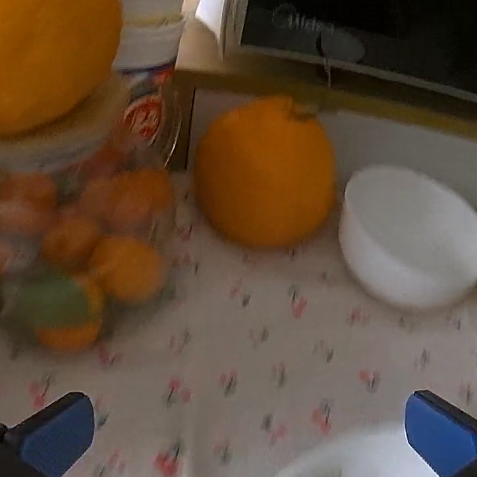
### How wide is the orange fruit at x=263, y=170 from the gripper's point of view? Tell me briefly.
Width-wise, the orange fruit at x=263, y=170 comes in at 9.2 cm.

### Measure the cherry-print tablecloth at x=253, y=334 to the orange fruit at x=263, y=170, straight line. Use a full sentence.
The direct distance between the cherry-print tablecloth at x=253, y=334 and the orange fruit at x=263, y=170 works out to 9.6 cm.

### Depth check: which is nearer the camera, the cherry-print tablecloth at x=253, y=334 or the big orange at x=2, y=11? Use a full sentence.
Between the big orange at x=2, y=11 and the cherry-print tablecloth at x=253, y=334, the nearer to the camera turns out to be the big orange.

